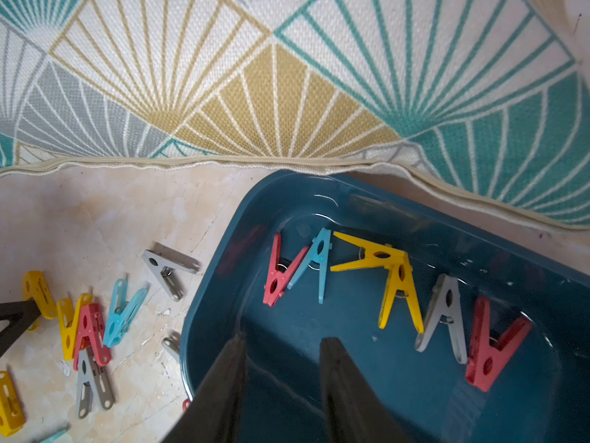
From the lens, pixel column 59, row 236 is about 261 mm away.
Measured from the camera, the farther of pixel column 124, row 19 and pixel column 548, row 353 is pixel column 548, row 353.
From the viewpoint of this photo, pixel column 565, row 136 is 108 mm away.
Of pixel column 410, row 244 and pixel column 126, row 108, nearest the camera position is pixel column 126, row 108.
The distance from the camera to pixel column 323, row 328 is 204 mm.
